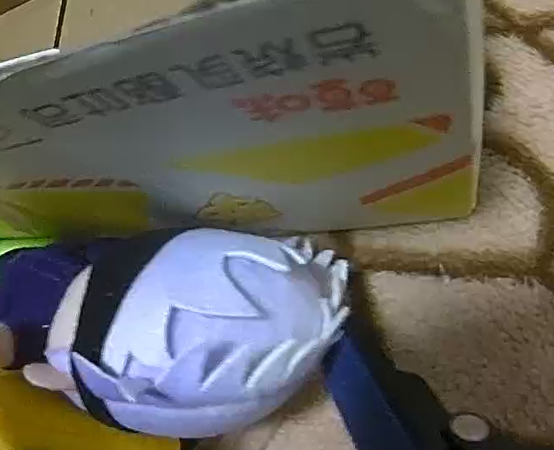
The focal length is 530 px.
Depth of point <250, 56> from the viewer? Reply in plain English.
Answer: Maybe 7 cm.
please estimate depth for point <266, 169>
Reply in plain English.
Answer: Roughly 11 cm.
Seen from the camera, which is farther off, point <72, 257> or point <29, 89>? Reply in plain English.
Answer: It would be point <72, 257>.
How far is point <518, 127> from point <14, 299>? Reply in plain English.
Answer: It's about 15 cm.
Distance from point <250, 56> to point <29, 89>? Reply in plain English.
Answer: Around 3 cm.
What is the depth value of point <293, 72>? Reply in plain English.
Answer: Depth: 7 cm.
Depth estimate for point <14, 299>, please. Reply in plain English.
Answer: Looks like 13 cm.
